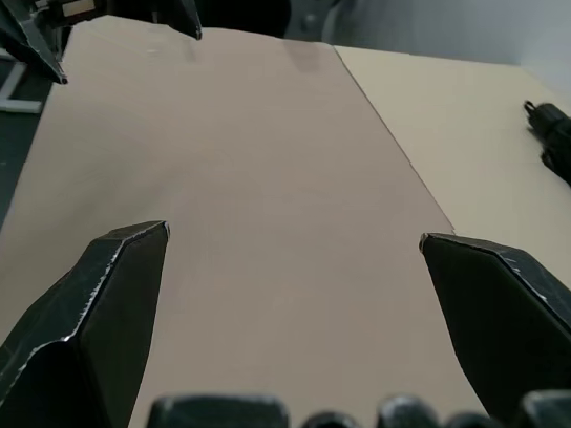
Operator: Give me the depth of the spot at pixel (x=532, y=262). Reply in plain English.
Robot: The spot at pixel (x=532, y=262) appears at a camera distance of 7.4 centimetres.
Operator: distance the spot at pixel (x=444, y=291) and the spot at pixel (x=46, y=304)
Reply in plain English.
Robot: The distance separating the spot at pixel (x=444, y=291) and the spot at pixel (x=46, y=304) is roughly 7.9 centimetres.
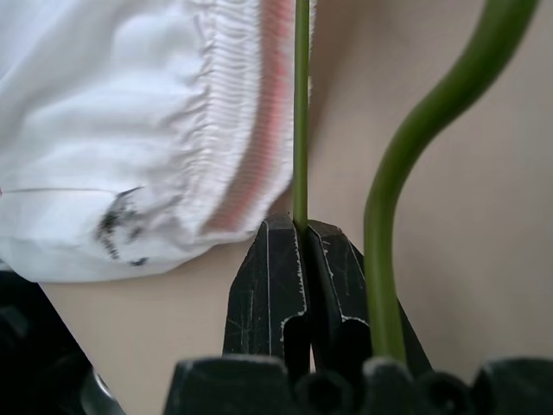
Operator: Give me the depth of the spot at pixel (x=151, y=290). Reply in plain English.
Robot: The spot at pixel (x=151, y=290) appears at a camera distance of 18.6 centimetres.
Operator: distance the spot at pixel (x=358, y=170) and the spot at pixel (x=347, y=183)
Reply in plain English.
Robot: The distance separating the spot at pixel (x=358, y=170) and the spot at pixel (x=347, y=183) is roughly 0.7 centimetres.
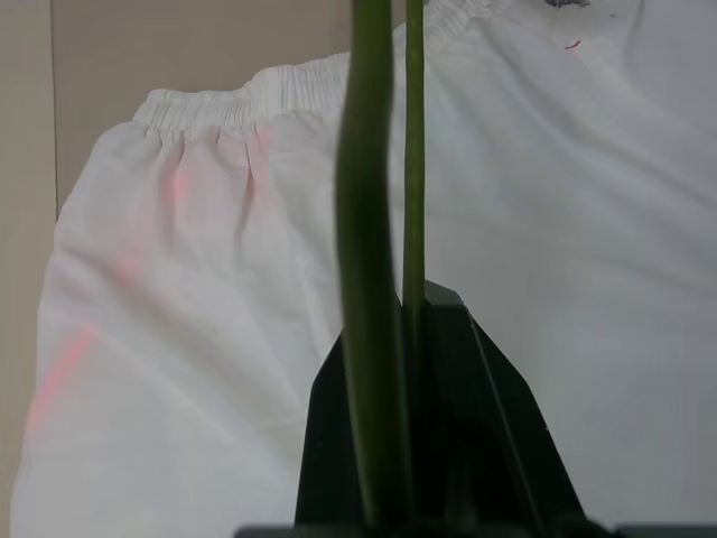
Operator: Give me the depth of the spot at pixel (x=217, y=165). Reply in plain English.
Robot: The spot at pixel (x=217, y=165) appears at a camera distance of 24.1 centimetres.
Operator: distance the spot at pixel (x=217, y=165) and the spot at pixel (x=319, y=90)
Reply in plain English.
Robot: The distance separating the spot at pixel (x=217, y=165) and the spot at pixel (x=319, y=90) is roughly 6.8 centimetres.
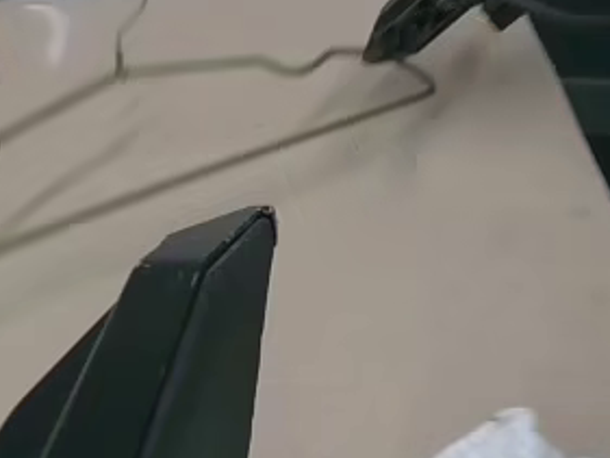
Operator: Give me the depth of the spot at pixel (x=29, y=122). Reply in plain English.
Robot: The spot at pixel (x=29, y=122) appears at a camera distance of 53.2 centimetres.
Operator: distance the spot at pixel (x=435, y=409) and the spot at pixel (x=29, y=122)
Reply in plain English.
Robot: The distance separating the spot at pixel (x=435, y=409) and the spot at pixel (x=29, y=122) is roughly 32.7 centimetres.
